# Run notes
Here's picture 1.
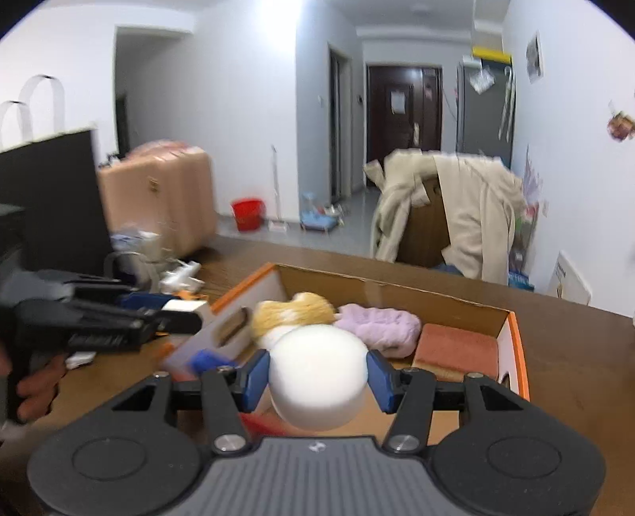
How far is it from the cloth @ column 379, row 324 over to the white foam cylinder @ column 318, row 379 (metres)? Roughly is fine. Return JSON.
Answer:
{"answer_m": 0.2}
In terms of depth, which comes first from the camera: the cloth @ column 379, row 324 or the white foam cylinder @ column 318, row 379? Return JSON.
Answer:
{"answer": "white foam cylinder"}
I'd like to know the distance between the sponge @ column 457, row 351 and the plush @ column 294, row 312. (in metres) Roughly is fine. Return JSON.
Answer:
{"answer_m": 0.2}
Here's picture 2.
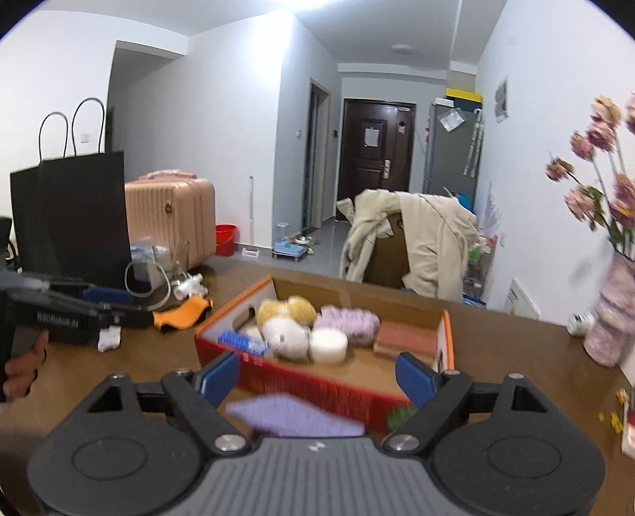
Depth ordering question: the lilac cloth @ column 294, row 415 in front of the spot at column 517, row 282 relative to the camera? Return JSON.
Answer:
{"answer": true}
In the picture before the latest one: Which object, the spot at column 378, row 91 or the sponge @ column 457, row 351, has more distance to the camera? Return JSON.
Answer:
{"answer": "spot at column 378, row 91"}
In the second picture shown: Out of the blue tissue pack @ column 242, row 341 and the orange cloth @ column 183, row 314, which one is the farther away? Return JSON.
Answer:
{"answer": "orange cloth"}
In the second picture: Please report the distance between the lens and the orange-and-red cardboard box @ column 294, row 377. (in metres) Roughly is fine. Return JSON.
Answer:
{"answer_m": 0.3}
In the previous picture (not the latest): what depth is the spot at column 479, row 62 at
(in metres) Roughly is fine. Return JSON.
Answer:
{"answer_m": 1.8}
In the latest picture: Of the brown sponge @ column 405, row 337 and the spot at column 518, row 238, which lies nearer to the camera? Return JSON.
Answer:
{"answer": "brown sponge @ column 405, row 337"}
